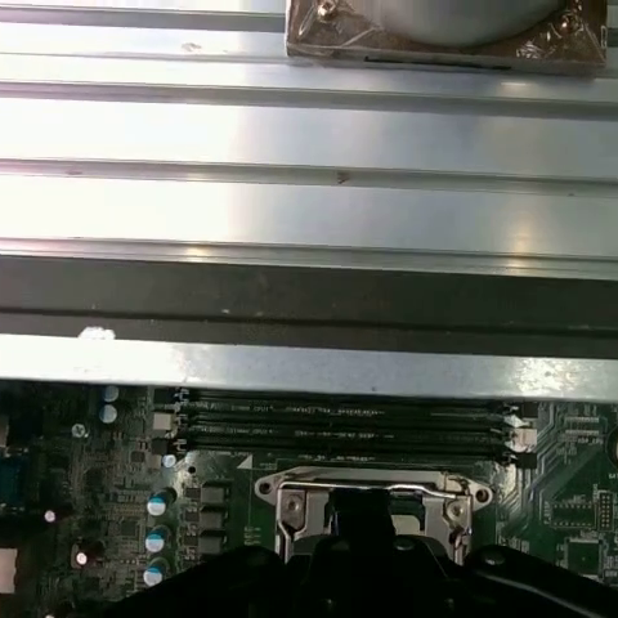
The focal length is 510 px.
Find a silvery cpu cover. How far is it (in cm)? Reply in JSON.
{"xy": [532, 35], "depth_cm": 24.9}
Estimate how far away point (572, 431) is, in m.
0.223
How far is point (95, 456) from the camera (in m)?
0.221
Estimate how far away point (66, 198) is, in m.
0.253
